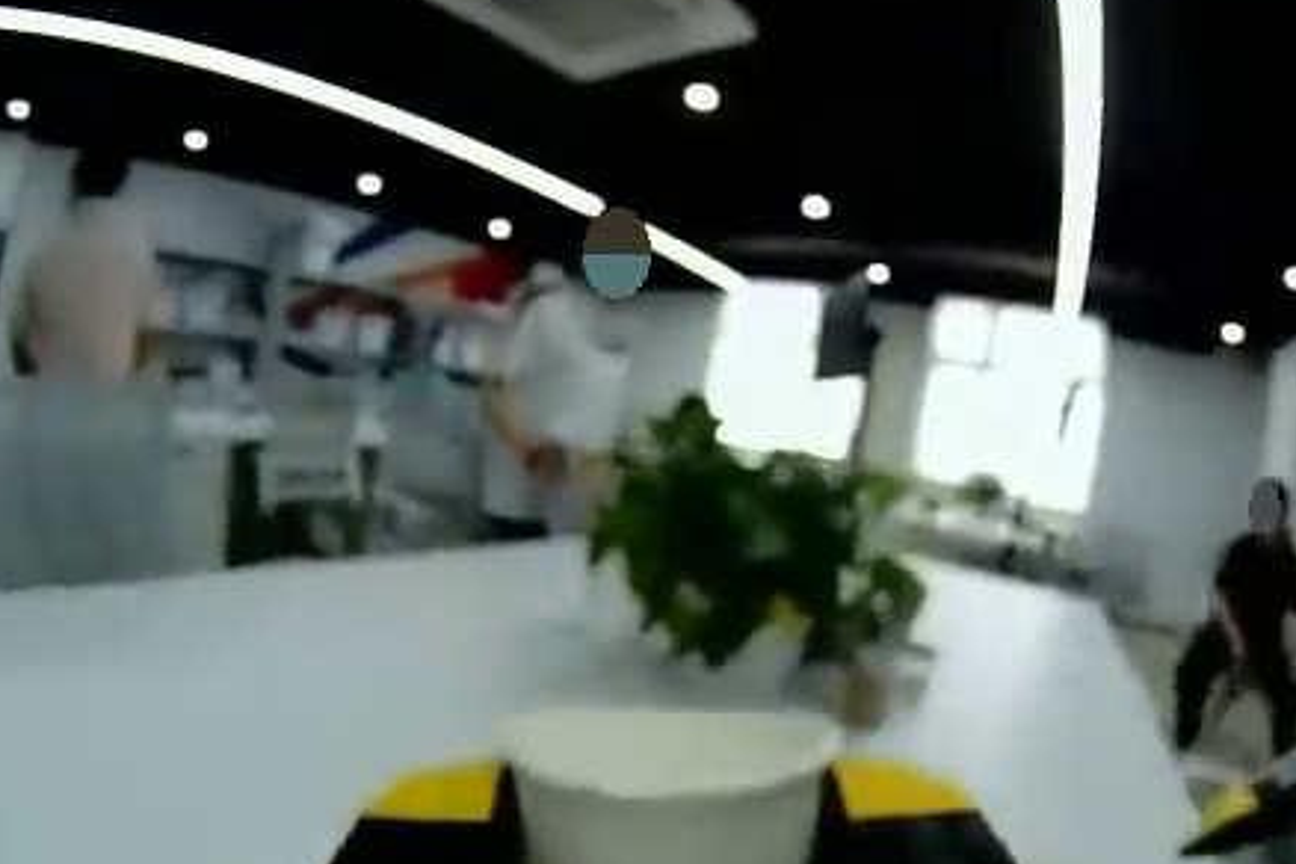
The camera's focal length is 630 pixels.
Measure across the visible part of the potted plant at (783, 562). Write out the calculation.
Physical size ≈ 35.4 cm
Opposite edges: (607, 497), (915, 611)
Size in the image = √((915 − 607)² + (611 − 497)²) = 328 px
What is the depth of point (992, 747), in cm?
60.1
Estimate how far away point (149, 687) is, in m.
0.42
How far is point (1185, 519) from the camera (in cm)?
375.5
